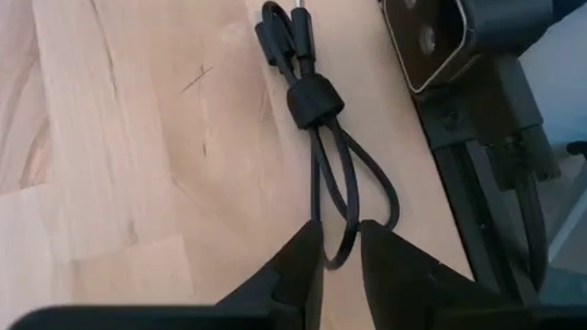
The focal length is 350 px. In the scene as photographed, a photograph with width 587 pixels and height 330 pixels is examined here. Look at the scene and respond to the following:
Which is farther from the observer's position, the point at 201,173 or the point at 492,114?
the point at 201,173

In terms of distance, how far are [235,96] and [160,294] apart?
0.273 feet

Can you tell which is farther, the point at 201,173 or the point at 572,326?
the point at 201,173

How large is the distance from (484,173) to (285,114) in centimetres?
8.1

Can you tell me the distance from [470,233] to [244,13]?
13.1 centimetres

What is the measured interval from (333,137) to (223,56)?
0.193ft

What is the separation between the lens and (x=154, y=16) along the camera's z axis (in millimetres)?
159

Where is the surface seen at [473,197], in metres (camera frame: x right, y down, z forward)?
(0.069, 0.012, 0.131)

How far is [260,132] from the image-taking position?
144mm

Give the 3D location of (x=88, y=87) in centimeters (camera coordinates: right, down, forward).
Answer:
(-8.6, -3.3, 15.4)

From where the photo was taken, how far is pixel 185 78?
5.97 inches

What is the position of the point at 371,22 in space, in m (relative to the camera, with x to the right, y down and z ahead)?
(0.034, -0.061, 0.152)

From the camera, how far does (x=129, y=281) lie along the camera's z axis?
0.135 meters

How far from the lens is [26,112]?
15.3cm

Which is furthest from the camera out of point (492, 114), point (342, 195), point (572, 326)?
point (342, 195)

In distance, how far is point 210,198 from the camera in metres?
0.140

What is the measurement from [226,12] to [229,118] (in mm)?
49

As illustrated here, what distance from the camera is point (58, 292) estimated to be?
0.136 meters

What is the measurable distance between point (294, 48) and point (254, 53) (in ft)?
0.076

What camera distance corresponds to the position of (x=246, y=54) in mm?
152

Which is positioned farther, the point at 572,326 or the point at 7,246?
the point at 7,246

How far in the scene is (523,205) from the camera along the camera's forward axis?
0.110 metres

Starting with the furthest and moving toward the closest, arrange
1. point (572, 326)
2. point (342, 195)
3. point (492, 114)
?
1. point (342, 195)
2. point (492, 114)
3. point (572, 326)
